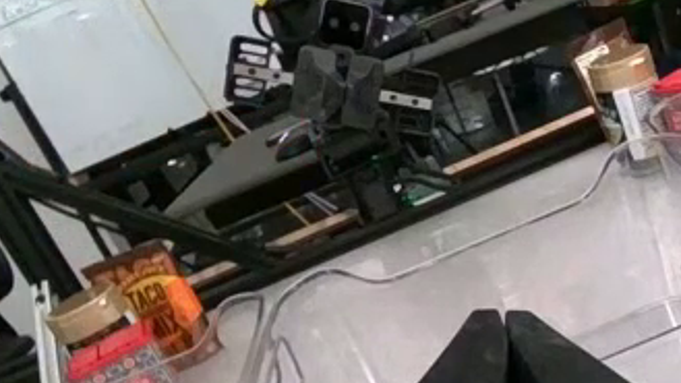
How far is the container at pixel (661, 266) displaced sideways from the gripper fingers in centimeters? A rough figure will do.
right: 15
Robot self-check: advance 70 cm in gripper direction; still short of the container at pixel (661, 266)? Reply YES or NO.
NO
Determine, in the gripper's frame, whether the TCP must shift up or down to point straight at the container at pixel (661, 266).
down
